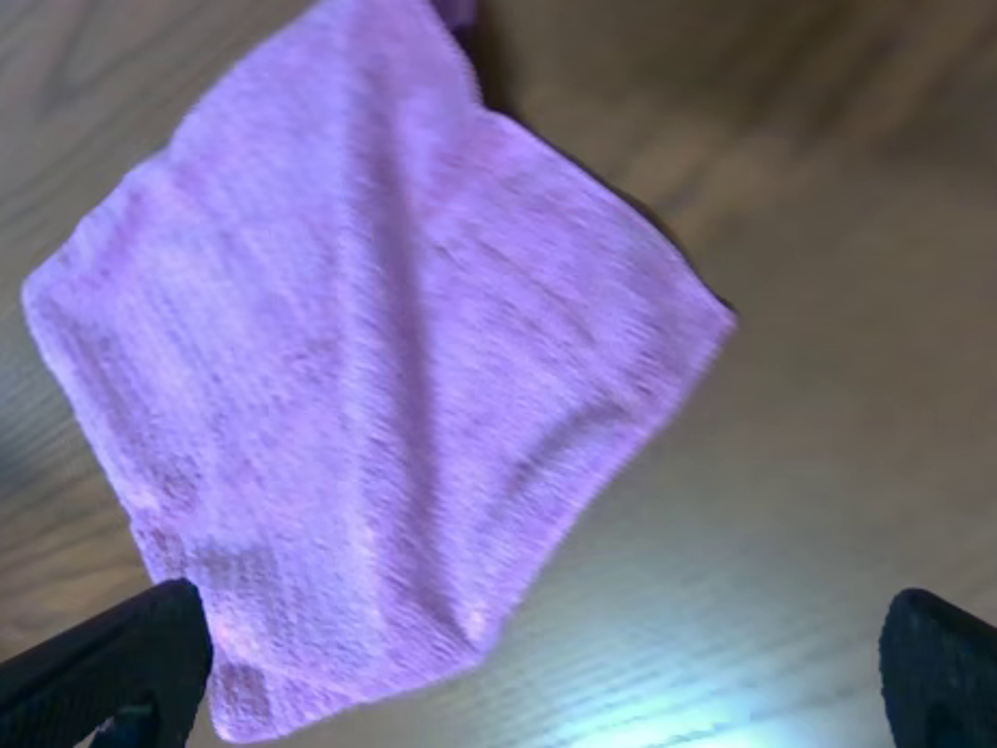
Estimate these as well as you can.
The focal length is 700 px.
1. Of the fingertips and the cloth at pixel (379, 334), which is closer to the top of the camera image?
The cloth at pixel (379, 334) is nearer the top of the camera image than the fingertips.
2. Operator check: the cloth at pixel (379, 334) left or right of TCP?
To reach the cloth at pixel (379, 334), the hand has to go left.
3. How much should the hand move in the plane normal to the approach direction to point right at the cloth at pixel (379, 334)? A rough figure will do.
In the gripper's own frame, pointing the fingers straight at the cloth at pixel (379, 334) calls for a shift of 0.07 m to the left and 0.03 m down.
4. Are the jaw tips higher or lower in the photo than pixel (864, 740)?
In the photo, the jaw tips appear higher than pixel (864, 740).
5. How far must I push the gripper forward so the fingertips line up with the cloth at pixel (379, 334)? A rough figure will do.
In the gripper's forward direction, the gap from the tips to the cloth at pixel (379, 334) measures 0.20 m.
